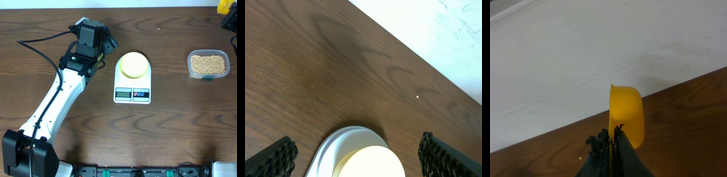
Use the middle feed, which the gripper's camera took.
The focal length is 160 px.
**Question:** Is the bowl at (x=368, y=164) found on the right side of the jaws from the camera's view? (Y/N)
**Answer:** Y.

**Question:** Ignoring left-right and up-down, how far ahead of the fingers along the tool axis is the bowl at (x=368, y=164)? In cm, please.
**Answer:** 8.7 centimeters forward.

